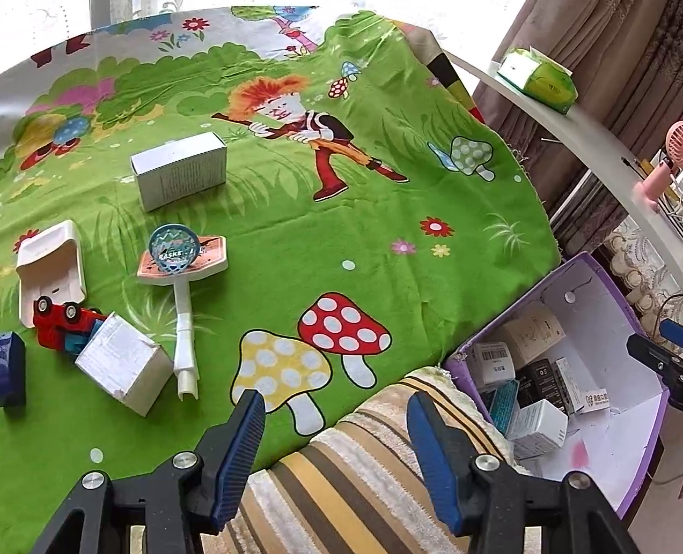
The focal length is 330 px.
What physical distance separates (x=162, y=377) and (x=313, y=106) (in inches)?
14.94

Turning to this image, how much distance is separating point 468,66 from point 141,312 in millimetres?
638

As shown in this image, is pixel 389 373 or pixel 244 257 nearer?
pixel 389 373

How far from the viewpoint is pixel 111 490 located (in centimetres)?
5.6

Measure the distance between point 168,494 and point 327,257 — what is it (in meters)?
0.217

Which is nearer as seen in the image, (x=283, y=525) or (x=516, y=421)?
(x=283, y=525)

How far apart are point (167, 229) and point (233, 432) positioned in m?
0.148

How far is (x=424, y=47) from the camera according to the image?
1.182ft

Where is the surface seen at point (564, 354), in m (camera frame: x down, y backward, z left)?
(0.103, -0.390, -0.324)

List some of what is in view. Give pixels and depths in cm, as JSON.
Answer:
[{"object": "striped cover", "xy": [367, 519], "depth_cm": 10.6}, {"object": "green cloth", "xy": [286, 219], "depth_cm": 27.8}]

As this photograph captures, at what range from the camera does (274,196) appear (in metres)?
0.294

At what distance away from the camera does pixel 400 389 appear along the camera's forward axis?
18.7 centimetres

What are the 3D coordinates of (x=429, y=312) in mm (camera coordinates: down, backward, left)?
(26, -246, -67)

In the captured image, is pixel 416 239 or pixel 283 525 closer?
pixel 283 525

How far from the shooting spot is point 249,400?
4.03 inches

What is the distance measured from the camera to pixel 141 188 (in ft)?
0.763

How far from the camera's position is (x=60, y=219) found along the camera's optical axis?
0.233m

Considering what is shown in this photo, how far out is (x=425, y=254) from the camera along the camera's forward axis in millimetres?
284
